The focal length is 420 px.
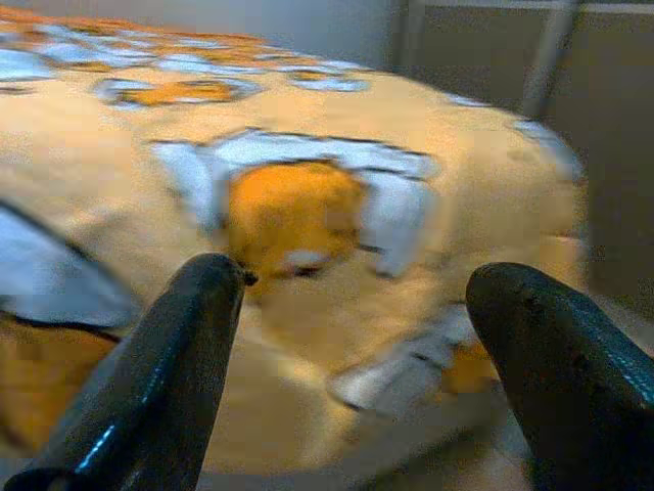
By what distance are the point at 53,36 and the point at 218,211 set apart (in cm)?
74.5

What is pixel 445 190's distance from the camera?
0.42 m

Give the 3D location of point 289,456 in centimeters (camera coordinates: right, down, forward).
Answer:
(-3.0, 18.6, 36.2)

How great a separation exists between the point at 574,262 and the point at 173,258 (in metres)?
0.51

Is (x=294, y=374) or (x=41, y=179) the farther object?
(x=294, y=374)

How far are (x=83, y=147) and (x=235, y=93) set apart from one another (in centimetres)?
26.3

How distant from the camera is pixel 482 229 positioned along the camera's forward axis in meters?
0.45

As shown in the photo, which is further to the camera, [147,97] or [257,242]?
[147,97]

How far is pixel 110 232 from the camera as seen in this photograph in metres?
0.27

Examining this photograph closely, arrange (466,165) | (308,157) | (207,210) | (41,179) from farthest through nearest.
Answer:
(466,165)
(308,157)
(207,210)
(41,179)

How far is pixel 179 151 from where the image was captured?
353 millimetres

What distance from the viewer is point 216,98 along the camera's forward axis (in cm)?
46.9

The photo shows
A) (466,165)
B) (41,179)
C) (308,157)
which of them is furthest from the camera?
(466,165)

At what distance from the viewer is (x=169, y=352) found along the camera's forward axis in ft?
0.20

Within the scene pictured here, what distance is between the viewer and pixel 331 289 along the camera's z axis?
1.237ft

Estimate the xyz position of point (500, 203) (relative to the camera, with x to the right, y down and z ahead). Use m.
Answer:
(0.197, -0.044, 0.463)

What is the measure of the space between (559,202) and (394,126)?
23.5 centimetres

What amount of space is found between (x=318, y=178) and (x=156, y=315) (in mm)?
308

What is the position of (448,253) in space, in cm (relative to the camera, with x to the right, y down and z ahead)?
(12.5, 1.1, 42.0)

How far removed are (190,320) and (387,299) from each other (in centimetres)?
34.7

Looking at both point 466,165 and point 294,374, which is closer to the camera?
point 294,374

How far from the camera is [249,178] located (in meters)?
0.35

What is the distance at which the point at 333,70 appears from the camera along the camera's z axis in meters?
0.75
